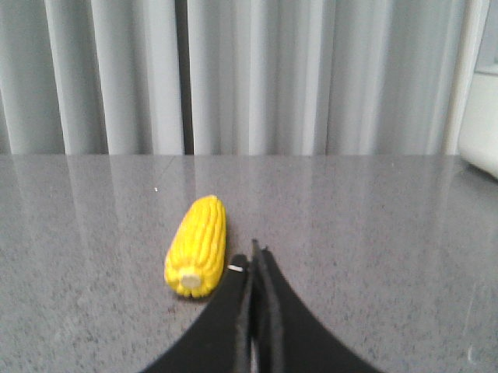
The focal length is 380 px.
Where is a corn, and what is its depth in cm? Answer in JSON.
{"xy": [194, 259], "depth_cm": 32.2}
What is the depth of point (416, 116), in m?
0.770
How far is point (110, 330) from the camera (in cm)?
29.7
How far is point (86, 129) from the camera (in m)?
0.789
